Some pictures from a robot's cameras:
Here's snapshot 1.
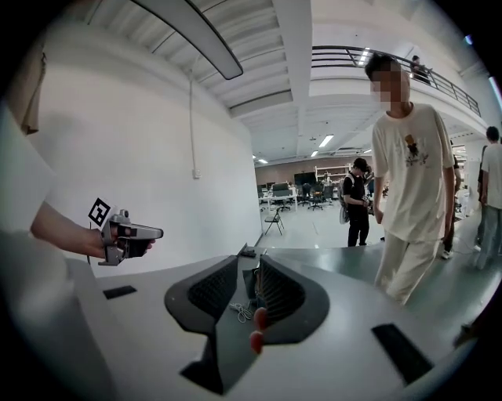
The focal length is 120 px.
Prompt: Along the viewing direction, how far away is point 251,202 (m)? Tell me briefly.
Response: 2.61 metres.

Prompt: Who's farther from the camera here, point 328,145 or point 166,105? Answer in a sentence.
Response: The more distant is point 328,145.

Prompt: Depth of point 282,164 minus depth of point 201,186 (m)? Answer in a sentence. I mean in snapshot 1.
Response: Point 282,164 sits 3.97 metres further back.

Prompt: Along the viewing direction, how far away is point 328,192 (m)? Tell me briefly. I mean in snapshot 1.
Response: Estimated at 5.01 metres.

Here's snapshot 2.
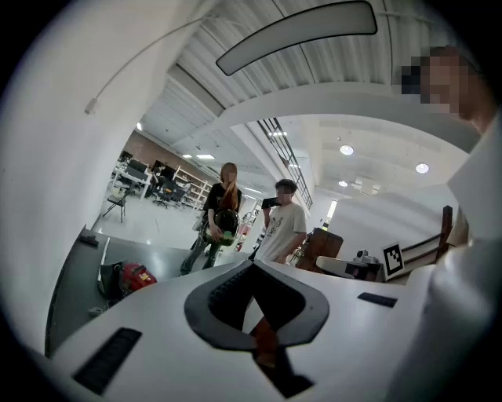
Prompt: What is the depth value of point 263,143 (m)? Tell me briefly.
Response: Around 2.47 metres.

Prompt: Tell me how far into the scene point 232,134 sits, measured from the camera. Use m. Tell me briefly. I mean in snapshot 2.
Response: Close to 2.08 metres.

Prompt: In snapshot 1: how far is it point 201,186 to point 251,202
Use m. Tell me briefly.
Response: Around 1.49 metres.

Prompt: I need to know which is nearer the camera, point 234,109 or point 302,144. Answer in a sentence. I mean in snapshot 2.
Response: Point 234,109 is closer to the camera.

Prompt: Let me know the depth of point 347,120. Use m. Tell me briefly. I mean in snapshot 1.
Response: Roughly 2.31 metres.

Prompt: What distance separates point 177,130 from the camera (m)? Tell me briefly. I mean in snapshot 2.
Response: Close to 3.34 metres.

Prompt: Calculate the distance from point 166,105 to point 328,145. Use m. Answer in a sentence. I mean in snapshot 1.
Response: They're about 5.72 metres apart.

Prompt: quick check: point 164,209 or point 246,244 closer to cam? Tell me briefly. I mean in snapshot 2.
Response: Point 246,244, it seems.

